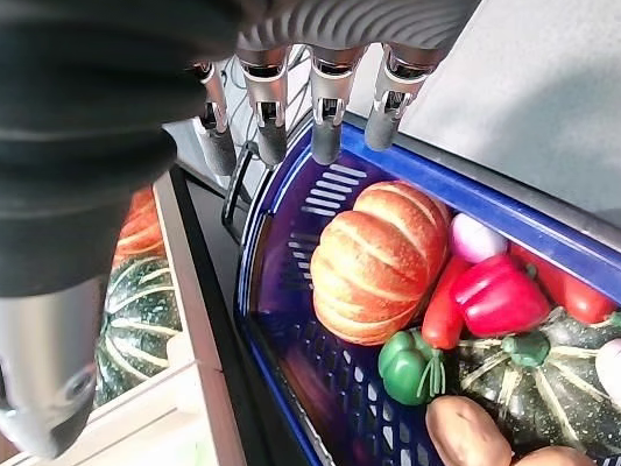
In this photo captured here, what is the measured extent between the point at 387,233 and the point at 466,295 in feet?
0.38

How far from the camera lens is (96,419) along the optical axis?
0.44 metres

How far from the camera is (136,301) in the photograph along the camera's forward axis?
20.65 inches

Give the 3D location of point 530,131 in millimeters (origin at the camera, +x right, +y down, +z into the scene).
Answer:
(388, -180, 678)

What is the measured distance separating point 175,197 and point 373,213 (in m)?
0.38

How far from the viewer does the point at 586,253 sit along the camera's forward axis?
0.25 meters

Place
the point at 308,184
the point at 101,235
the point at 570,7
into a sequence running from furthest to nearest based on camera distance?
the point at 570,7, the point at 308,184, the point at 101,235

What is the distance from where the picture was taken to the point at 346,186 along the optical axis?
0.53 meters

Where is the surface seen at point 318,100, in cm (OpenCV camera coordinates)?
(0.3, -5.3, 15.1)

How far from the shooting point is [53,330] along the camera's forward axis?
7.2 cm

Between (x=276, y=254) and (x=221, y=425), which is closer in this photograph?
(x=221, y=425)

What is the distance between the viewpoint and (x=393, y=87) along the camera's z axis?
0.14 meters

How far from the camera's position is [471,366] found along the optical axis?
0.47m

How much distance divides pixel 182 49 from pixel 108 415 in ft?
1.69

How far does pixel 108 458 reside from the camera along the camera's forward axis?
1.697 ft

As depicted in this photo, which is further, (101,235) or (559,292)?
(559,292)

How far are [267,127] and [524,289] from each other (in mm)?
376

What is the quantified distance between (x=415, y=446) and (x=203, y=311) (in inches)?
12.37

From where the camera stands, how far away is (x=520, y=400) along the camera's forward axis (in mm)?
423

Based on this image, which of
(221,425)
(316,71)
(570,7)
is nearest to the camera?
(316,71)

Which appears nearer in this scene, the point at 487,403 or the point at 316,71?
the point at 316,71

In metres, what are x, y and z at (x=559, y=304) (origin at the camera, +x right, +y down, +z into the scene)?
(0.272, 0.079, 0.414)

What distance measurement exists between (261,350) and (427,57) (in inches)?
17.50
